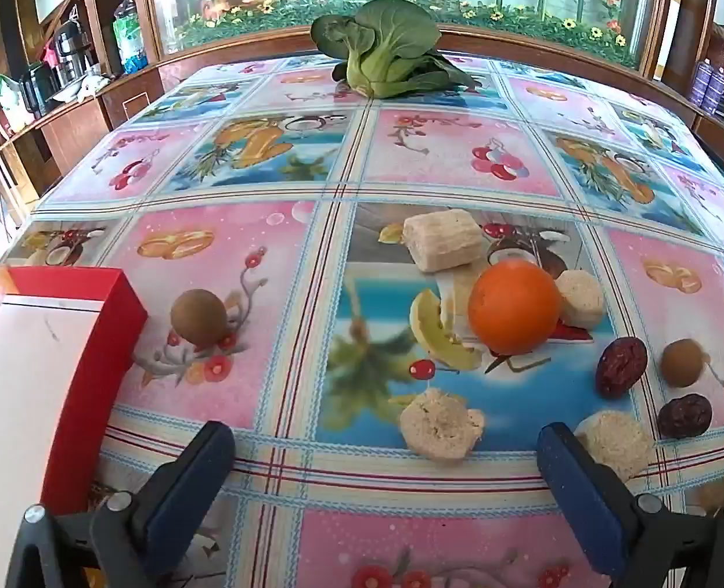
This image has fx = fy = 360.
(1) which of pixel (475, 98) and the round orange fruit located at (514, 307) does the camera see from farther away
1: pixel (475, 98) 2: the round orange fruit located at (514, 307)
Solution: 1
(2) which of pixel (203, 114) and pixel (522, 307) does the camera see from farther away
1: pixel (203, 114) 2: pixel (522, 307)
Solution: 1
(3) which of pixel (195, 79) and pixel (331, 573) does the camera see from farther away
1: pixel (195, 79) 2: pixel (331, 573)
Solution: 1
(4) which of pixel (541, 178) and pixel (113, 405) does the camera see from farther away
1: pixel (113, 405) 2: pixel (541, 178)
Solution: 2
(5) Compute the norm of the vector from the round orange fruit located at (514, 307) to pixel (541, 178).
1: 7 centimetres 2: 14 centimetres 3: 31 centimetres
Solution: 2
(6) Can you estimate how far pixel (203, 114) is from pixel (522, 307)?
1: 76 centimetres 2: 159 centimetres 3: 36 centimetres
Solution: 3
